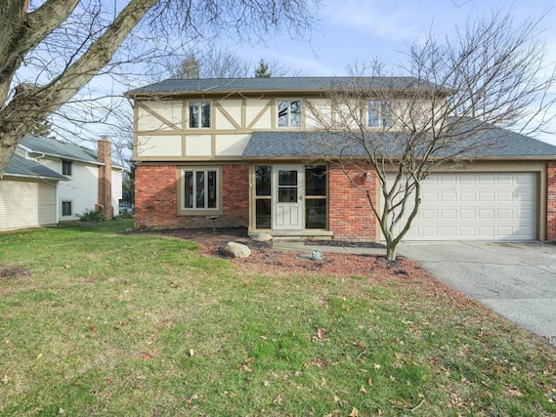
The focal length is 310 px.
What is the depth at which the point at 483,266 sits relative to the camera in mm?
6970

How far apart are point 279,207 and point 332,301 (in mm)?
6128

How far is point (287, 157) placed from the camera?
1013cm

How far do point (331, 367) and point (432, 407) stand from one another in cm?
92

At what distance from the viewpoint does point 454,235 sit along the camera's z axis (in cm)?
1015

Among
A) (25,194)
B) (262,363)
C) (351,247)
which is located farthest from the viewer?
(25,194)

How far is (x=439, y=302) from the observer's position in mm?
4743

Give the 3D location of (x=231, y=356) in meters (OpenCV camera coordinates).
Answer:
(-0.48, 1.53, 3.24)

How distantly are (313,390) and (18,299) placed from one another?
4.51 metres

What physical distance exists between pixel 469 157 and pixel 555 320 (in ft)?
18.5

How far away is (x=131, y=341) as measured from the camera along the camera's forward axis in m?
3.56

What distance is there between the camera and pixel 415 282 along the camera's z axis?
5.70 meters

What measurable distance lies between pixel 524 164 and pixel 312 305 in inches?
378

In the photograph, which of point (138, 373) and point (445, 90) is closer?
point (138, 373)

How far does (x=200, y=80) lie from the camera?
14648mm

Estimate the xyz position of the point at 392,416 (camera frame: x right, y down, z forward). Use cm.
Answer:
(91, 166, 247)

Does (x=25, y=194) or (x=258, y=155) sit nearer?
(x=258, y=155)

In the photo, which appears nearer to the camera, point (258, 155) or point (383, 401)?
point (383, 401)

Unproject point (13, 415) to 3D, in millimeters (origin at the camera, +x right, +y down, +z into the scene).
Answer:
(-2029, 1588, 2455)

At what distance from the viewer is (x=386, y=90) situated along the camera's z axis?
779cm

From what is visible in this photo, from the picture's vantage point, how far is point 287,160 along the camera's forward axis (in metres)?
10.4

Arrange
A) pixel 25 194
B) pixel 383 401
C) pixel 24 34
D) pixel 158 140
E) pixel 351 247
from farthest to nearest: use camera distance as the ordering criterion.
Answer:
pixel 25 194, pixel 158 140, pixel 351 247, pixel 24 34, pixel 383 401

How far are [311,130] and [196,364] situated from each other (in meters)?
10.1
